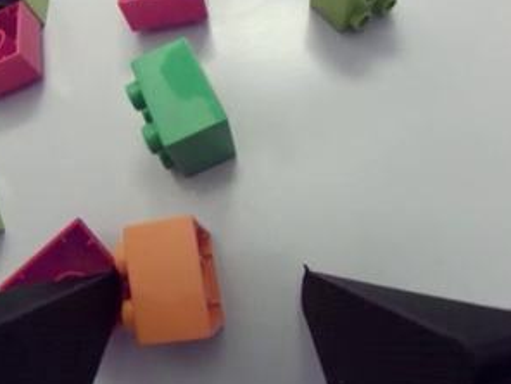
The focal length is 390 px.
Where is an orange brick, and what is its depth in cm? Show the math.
Location: (176, 281)
Edges: (160, 220), (175, 343)
Apparent size = √((175 − 160)² + (343 − 220)²) = 124 px
Physical size ≈ 3.0 cm
Depth = focal length × physical size / apparent size = 390 × 3.0 / 124 = 9.4 cm
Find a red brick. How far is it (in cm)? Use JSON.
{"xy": [63, 256], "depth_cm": 11.5}
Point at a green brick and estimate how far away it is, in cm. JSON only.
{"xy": [182, 108], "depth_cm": 10.8}
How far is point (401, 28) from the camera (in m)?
0.14
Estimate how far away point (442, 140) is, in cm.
12.5
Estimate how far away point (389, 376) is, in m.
0.06
